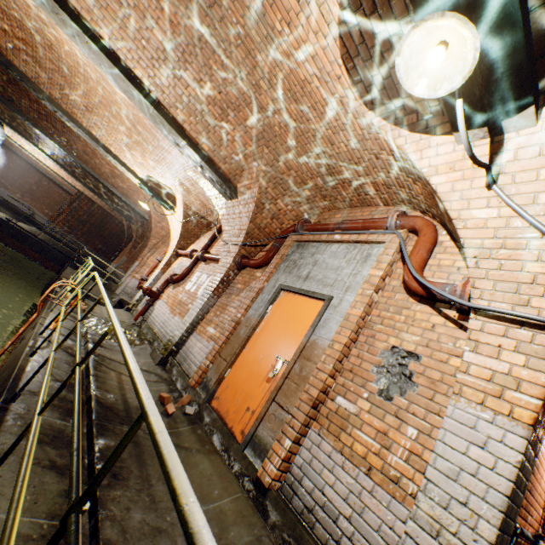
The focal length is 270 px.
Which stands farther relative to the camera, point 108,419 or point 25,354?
point 25,354

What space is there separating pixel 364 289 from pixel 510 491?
2.12 meters

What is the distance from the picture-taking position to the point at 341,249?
4.34m

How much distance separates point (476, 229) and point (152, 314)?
825 cm

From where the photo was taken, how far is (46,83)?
7.55 meters

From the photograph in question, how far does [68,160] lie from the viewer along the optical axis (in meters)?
15.2

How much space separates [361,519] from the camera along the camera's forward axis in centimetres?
221

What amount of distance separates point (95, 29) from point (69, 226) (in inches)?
795

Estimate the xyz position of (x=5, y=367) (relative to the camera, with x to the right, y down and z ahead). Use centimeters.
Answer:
(-401, 143, 409)

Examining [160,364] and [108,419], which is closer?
[108,419]

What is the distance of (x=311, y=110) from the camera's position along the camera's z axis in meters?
3.74

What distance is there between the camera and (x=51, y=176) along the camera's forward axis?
2336 cm

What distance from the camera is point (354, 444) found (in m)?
2.58

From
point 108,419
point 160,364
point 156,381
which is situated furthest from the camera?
point 160,364

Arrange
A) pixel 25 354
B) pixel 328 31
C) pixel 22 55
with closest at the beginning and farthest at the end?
pixel 328 31 → pixel 25 354 → pixel 22 55

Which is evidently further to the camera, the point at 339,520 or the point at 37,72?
the point at 37,72

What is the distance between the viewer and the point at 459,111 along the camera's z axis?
1.95m

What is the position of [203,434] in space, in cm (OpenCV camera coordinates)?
(-91, 215, 361)

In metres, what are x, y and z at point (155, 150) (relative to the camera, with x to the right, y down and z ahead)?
(-3.33, -3.48, 7.75)

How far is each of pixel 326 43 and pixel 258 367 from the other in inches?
157

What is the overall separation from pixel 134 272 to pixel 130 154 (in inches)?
274

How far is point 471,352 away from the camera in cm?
222

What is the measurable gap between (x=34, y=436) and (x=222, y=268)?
4.92m
